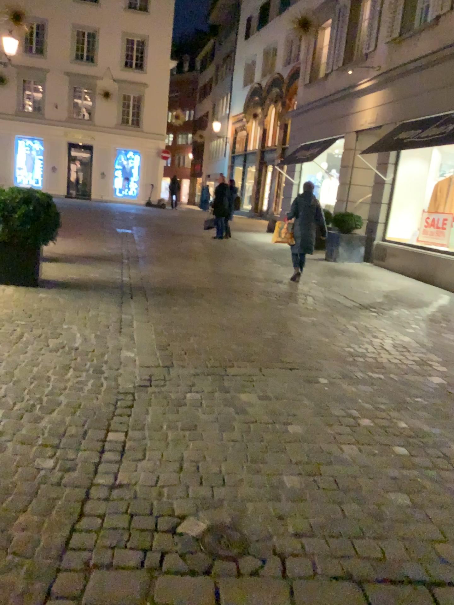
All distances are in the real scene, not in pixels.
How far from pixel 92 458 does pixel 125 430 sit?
32 centimetres

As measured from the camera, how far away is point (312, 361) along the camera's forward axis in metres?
3.99

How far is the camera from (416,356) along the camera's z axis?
14.3 feet

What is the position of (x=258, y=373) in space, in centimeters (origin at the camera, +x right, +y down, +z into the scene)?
(23, 55, 361)

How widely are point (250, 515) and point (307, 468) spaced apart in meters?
0.48

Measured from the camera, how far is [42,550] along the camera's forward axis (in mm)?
1736

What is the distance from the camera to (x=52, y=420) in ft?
8.50

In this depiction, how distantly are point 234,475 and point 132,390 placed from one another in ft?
3.43

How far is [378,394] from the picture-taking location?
135 inches

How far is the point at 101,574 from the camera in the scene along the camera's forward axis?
166cm

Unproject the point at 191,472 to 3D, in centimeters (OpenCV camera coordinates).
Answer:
(-16, 80, 229)

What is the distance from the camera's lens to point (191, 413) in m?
2.88

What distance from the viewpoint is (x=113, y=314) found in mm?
4707

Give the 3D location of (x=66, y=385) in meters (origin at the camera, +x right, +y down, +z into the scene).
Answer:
(-0.96, 0.54, 3.04)

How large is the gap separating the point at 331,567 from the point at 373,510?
43cm

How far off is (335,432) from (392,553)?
37.1 inches

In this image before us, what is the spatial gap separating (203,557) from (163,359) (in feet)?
6.60

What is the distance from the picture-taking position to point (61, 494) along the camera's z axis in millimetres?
2037
